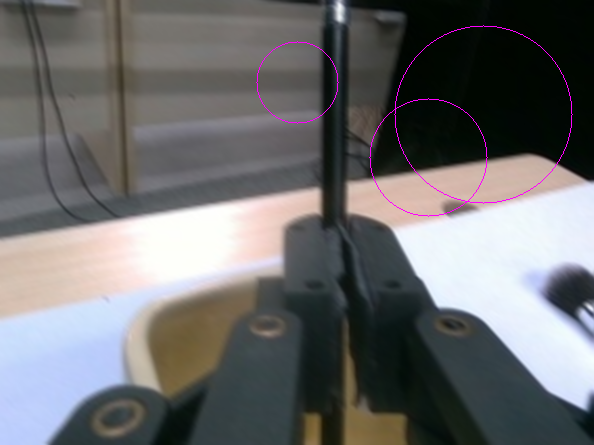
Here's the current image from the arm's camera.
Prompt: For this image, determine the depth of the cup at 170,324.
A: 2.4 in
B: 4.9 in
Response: B: 4.9 in

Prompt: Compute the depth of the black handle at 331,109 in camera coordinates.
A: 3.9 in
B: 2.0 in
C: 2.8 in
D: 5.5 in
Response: A: 3.9 in

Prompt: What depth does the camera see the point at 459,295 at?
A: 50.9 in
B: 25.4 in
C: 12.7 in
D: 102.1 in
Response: C: 12.7 in

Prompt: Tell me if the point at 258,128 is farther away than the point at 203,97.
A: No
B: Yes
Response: B: Yes

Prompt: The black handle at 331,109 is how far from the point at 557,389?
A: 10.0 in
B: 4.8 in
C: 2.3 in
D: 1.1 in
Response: A: 10.0 in

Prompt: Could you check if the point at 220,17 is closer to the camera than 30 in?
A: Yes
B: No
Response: B: No

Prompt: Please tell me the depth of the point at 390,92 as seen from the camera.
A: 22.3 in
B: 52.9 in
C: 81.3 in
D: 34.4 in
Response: B: 52.9 in

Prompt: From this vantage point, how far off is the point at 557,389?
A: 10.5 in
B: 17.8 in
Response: A: 10.5 in

